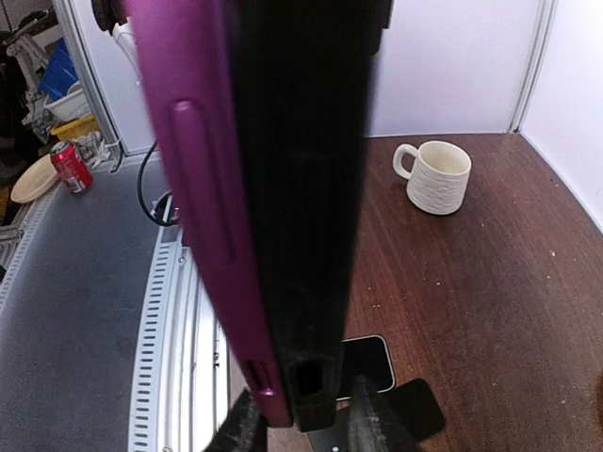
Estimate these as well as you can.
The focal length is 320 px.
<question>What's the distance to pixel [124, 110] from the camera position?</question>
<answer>~59.6 cm</answer>
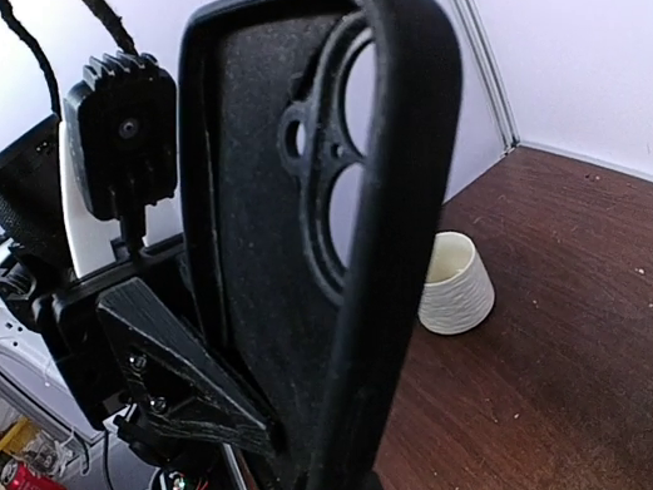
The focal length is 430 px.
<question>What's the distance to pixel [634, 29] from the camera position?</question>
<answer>~41.4 cm</answer>
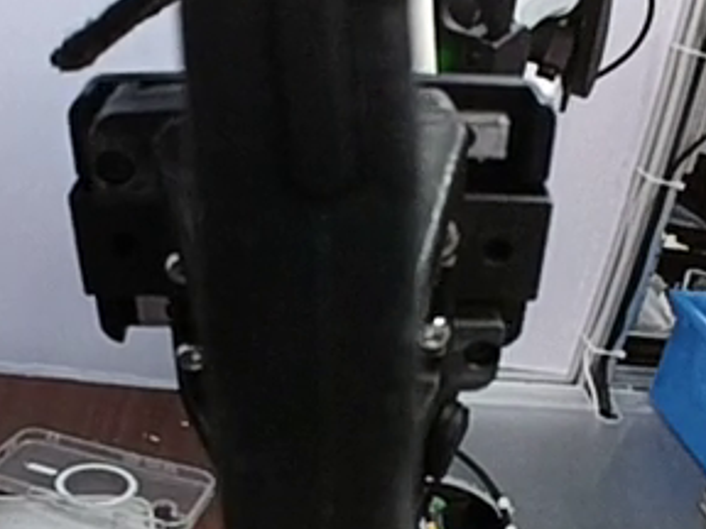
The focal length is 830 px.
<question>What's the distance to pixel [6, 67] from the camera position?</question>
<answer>~59.1 cm</answer>
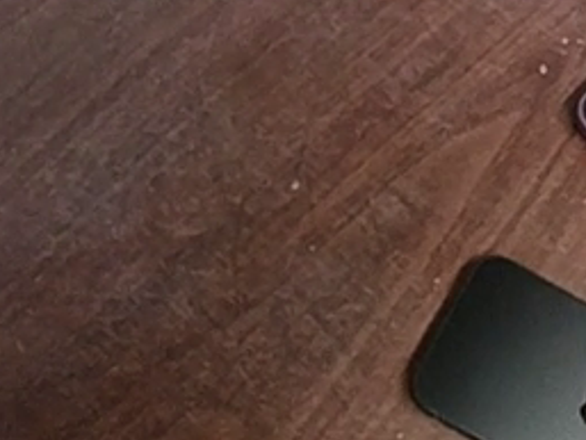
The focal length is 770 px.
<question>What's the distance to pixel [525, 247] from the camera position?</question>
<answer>~31.1 cm</answer>
